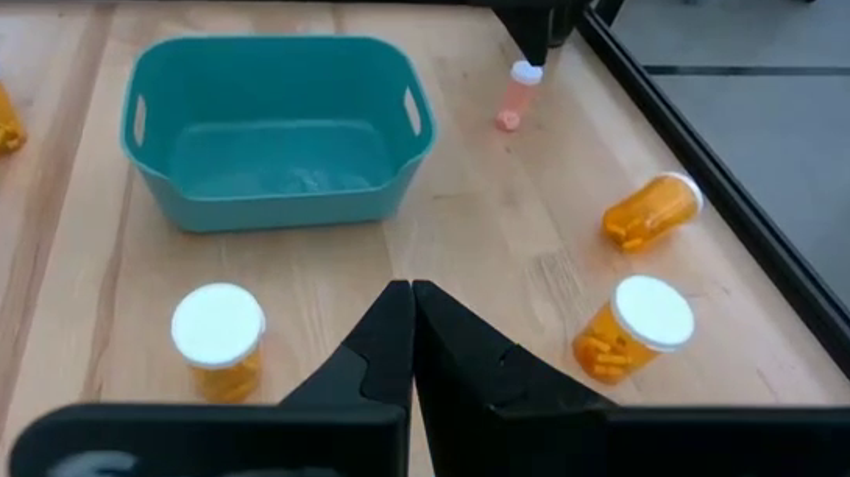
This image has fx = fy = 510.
### How far should you strafe to line up with the teal bin at 279,123?
left by 81mm

### does the gripper need to shift left to line up with the small medicine bottle at 220,321
yep

### How far left/right must the TCP travel to sit in line with the pink bottle at 524,75?
right by 130mm

### Tell me how much farther the gripper must advance to line up with the small medicine bottle at 220,321.
122mm

### if the hand moves 200mm straight ahead, does it still fall short of the pink bottle at 524,75
yep

